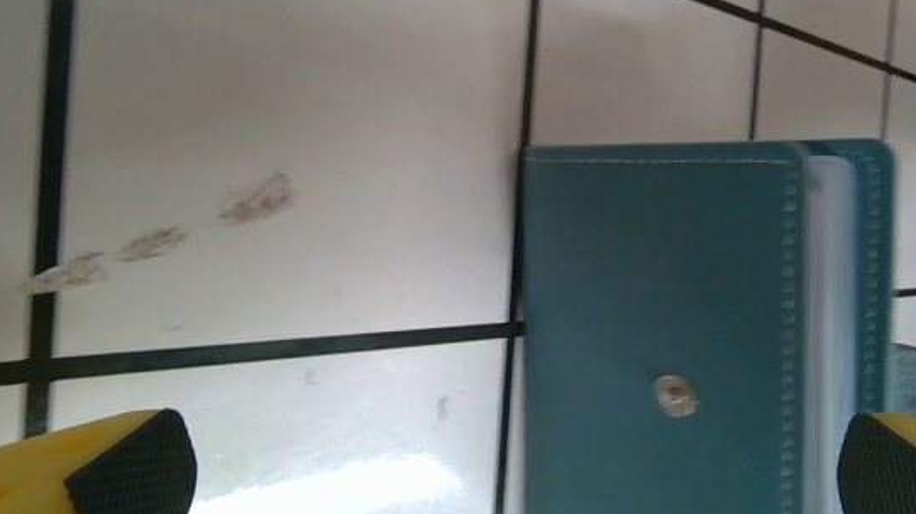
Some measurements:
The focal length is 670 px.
> By how much, and which way, is the card holder at [706, 281] off to the side of the gripper? Roughly is fine.
4cm to the right
